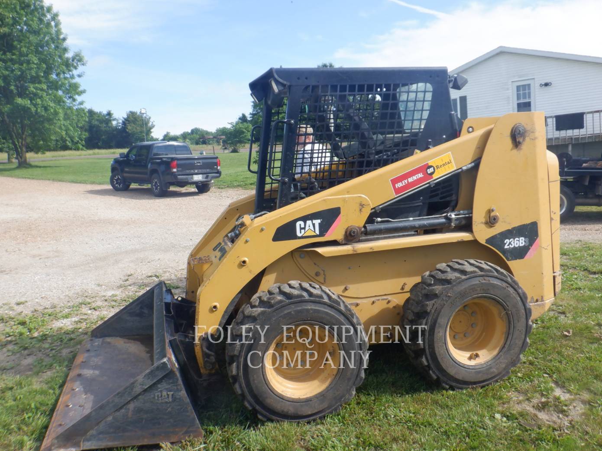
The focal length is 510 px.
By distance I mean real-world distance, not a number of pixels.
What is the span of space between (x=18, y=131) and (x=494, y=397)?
1432 inches

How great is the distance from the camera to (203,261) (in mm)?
4623

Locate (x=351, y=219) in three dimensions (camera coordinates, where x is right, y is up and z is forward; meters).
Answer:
(0.35, 0.05, 3.57)

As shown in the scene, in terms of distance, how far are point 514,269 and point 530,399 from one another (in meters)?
0.96

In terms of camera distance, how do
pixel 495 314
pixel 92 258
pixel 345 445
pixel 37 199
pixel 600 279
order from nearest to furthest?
pixel 345 445 < pixel 495 314 < pixel 600 279 < pixel 92 258 < pixel 37 199

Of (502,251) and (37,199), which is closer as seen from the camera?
(502,251)

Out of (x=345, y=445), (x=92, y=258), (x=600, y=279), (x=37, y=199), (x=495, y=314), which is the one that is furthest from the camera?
(x=37, y=199)

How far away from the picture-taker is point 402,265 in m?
3.81

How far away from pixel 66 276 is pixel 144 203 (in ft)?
28.6

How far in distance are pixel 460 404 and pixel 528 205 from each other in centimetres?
156

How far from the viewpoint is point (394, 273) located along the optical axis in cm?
381

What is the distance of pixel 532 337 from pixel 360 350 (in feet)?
6.59

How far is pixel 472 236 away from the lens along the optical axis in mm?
3791

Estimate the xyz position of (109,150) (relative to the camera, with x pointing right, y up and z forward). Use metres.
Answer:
(-25.14, 9.89, 66.81)

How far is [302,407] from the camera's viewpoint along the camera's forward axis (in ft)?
10.9

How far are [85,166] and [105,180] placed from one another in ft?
40.4

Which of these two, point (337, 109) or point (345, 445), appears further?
point (337, 109)

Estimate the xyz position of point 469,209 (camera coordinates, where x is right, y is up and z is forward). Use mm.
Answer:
(1281, 119, 3895)

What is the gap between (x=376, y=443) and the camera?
312cm

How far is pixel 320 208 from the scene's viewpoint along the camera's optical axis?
350 cm

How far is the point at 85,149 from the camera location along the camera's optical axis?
6479 cm

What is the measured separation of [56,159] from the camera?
161 ft

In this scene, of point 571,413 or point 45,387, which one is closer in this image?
point 571,413
